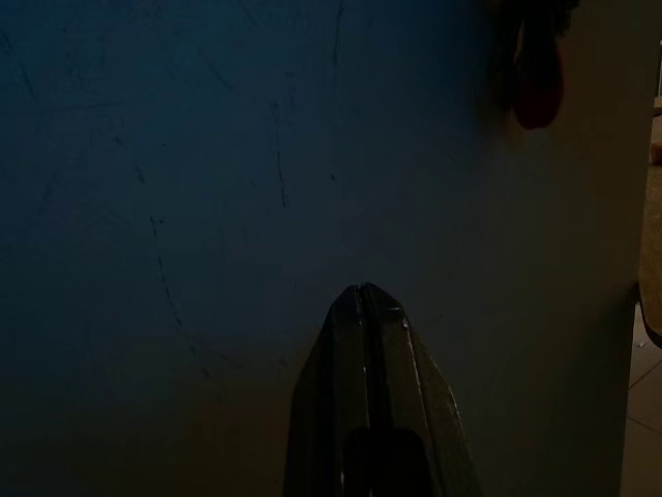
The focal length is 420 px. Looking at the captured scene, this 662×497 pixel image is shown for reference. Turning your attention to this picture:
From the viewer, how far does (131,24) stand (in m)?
0.119

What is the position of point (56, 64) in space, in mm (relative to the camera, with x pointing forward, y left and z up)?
(111, 74, 50)

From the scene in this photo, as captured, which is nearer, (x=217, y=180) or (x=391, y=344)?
(x=391, y=344)

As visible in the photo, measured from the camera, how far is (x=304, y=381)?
0.271 feet

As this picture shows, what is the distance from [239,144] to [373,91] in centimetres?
6.4

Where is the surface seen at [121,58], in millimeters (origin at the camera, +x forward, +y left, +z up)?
(119, 60, 55)

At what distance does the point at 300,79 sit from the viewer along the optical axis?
0.153 meters

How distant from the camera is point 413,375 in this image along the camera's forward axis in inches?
2.96

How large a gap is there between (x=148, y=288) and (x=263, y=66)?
8.5 centimetres

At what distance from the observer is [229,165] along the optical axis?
0.468 ft

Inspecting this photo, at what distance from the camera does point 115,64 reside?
118mm

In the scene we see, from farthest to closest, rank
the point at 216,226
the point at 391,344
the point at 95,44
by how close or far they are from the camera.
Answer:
the point at 216,226
the point at 95,44
the point at 391,344

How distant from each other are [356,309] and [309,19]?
0.377ft

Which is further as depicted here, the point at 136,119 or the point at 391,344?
the point at 136,119

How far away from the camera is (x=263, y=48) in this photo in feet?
0.469

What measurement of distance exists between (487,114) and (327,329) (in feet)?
0.567

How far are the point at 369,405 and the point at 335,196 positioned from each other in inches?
4.23

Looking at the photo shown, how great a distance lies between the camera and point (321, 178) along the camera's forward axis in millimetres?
164

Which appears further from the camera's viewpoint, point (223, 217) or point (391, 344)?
point (223, 217)

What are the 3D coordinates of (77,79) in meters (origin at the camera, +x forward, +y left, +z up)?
(0.114, 0.070, 0.047)

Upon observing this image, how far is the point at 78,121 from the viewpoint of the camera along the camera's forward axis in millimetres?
116

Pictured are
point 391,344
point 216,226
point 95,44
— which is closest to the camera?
point 391,344

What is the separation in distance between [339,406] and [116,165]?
9.8 cm
